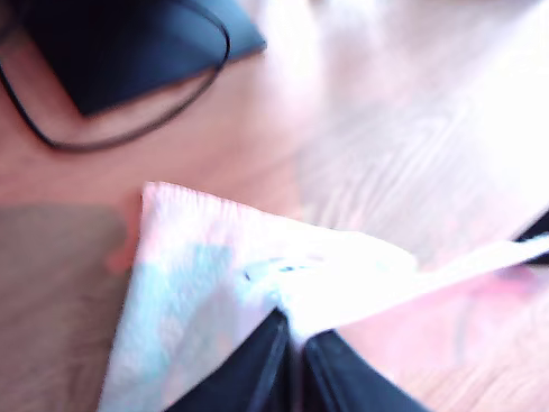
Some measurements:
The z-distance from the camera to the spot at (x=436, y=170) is 462 mm.
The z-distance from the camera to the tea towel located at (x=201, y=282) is 363 mm.
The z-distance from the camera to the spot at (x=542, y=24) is 588 mm.
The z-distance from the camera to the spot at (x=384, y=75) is 492 mm.
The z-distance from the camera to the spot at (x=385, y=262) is 408 mm.
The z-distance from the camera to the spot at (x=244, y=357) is 100 mm.
